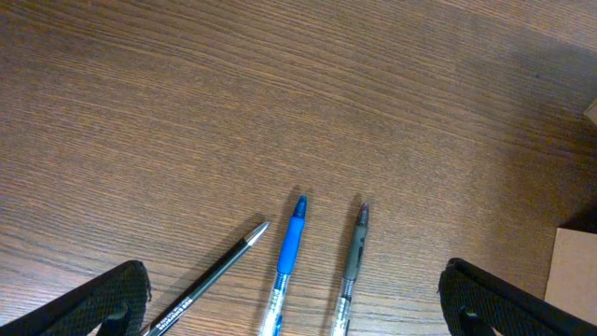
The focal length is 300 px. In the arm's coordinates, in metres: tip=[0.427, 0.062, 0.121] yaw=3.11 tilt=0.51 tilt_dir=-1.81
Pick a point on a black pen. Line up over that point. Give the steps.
Black pen: pixel (245, 242)
Going straight down, the gripper lands at: (277, 221)
Gap right in the picture ≈ -0.023 m
Gap up in the picture ≈ -0.015 m
Picture right, in the arm's axes = (cos(yaw), sin(yaw)) = (cos(3.11), sin(3.11)) = (-1.000, 0.032)
Picture up, in the arm's axes = (-sin(yaw), cos(yaw)) = (-0.032, -1.000)
Move = gap right * picture right + gap up * picture up = -0.023 * (-1.000, 0.032) + (-0.015) * (-0.032, -1.000) = (0.023, 0.014) m
Goal = tip + move = (0.427, 0.062) + (0.023, 0.014) = (0.450, 0.076) m
Length of the move = sqrt(0.023^2 + 0.014^2) = 0.027 m
Lined up before moving (within 0.02 m)? 0.027 >= 0.02, so no
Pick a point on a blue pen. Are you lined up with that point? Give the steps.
Blue pen: pixel (272, 316)
Going straight down, the gripper lands at: (277, 221)
Gap right in the picture ≈ -0.002 m
Gap up in the picture ≈ -0.068 m
Picture right, in the arm's axes = (cos(yaw), sin(yaw)) = (cos(3.11), sin(3.11)) = (-1.000, 0.032)
Picture up, in the arm's axes = (-sin(yaw), cos(yaw)) = (-0.032, -1.000)
Move = gap right * picture right + gap up * picture up = -0.002 * (-1.000, 0.032) + (-0.068) * (-0.032, -1.000) = (0.004, 0.068) m
Goal = tip + move = (0.427, 0.062) + (0.004, 0.068) = (0.431, 0.130) m
Length of the move = sqrt(0.004^2 + 0.068^2) = 0.068 m
Lined up (within 0.02 m)? 0.068 >= 0.02, so no
